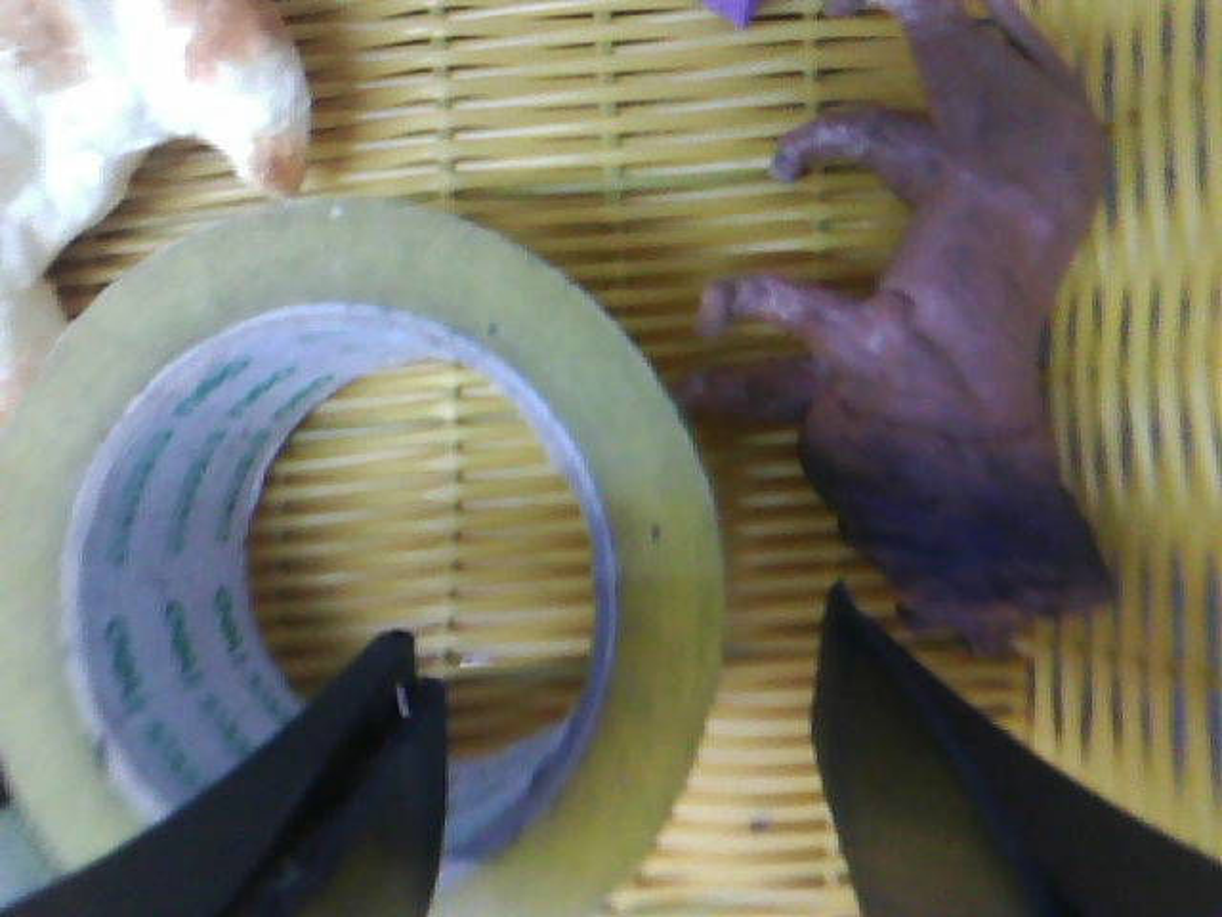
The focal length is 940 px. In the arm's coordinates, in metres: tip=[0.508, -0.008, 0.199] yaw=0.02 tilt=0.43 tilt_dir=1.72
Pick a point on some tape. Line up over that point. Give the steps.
Tape: at (138, 449)
Going straight down, the gripper lands at: (634, 674)
Error right in the image ≈ -0.074 m
Error up in the image ≈ 0.033 m
Image right, in the arm's axes = (cos(yaw), sin(yaw)) = (cos(0.02), sin(0.02)) = (1.000, 0.020)
Image up, in the arm's axes = (-sin(yaw), cos(yaw)) = (-0.020, 1.000)
Move = error right · image right + error up · image up = -0.074 · (1.000, 0.020) + 0.033 · (-0.020, 1.000) = (-0.075, 0.032) m
New position = tip + move = (0.508, -0.008) + (-0.075, 0.032) = (0.433, 0.024) m
Length of the move = √((-0.075)² + 0.032²) = 0.082 m
Already lined up (within 0.02 m)? 0.082 ≥ 0.02, so no
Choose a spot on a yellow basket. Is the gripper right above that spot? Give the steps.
Yellow basket: at (604, 132)
Going straight down, the gripper lands at: (634, 674)
Error right in the image ≈ -0.006 m
Error up in the image ≈ 0.095 m
Image right, in the arm's axes = (cos(yaw), sin(yaw)) = (cos(0.02), sin(0.02)) = (1.000, 0.020)
Image up, in the arm's axes = (-sin(yaw), cos(yaw)) = (-0.020, 1.000)
Move = error right · image right + error up · image up = -0.006 · (1.000, 0.020) + 0.095 · (-0.020, 1.000) = (-0.008, 0.095) m
New position = tip + move = (0.508, -0.008) + (-0.008, 0.095) = (0.500, 0.087) m
Length of the move = √((-0.008)² + 0.095²) = 0.095 m
Lined up (within 0.02 m)? 0.095 ≥ 0.02, so no
